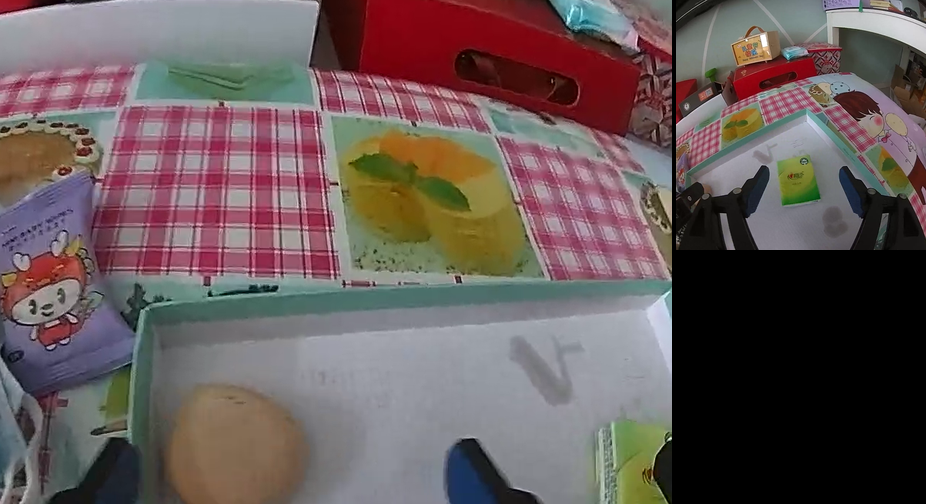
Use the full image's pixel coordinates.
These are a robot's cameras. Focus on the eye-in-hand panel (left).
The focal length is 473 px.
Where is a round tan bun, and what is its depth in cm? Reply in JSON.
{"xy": [235, 450], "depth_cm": 15.6}
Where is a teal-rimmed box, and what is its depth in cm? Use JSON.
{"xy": [446, 296], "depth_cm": 19.1}
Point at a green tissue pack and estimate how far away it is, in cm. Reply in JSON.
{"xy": [630, 484], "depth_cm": 15.5}
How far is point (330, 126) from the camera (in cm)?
26.7
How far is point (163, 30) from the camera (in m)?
0.302
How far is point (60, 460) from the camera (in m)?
0.164
